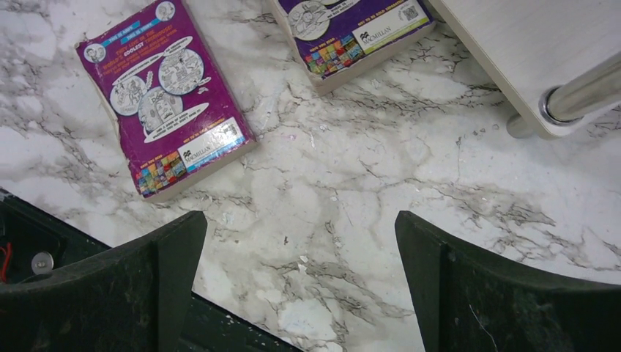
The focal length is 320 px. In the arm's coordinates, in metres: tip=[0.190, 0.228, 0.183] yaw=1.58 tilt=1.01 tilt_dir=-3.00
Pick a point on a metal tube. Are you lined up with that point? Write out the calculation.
Metal tube: at (592, 92)
Where the gripper would land, going straight down: (339, 216)
Offset right in the picture: about 0.165 m
Offset up in the picture: about 0.072 m
Picture right, in the arm's axes = (cos(yaw), sin(yaw)) = (cos(1.58), sin(1.58)) = (-0.009, 1.000)
Picture up, in the arm's axes = (-sin(yaw), cos(yaw)) = (-1.000, -0.009)
Move = offset right * picture right + offset up * picture up = 0.165 * (-0.009, 1.000) + 0.072 * (-1.000, -0.009) = (-0.073, 0.164) m
Target = tip + move = (0.190, 0.228) + (-0.073, 0.164) = (0.117, 0.392) m
Distance to move = sqrt((-0.073)^2 + 0.164^2) = 0.180 m
Lined up (within 0.02 m)? 0.180 >= 0.02, so no
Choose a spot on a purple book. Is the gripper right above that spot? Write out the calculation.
Purple book: at (147, 60)
Where the gripper would land, going straight down: (339, 216)
Offset right in the picture: about -0.201 m
Offset up in the picture: about 0.168 m
Picture right, in the arm's axes = (cos(yaw), sin(yaw)) = (cos(1.58), sin(1.58)) = (-0.009, 1.000)
Picture up, in the arm's axes = (-sin(yaw), cos(yaw)) = (-1.000, -0.009)
Move = offset right * picture right + offset up * picture up = -0.201 * (-0.009, 1.000) + 0.168 * (-1.000, -0.009) = (-0.166, -0.203) m
Target = tip + move = (0.190, 0.228) + (-0.166, -0.203) = (0.024, 0.025) m
Distance to move = sqrt((-0.166)^2 + (-0.203)^2) = 0.262 m
Lined up (within 0.02 m)? 0.262 >= 0.02, so no
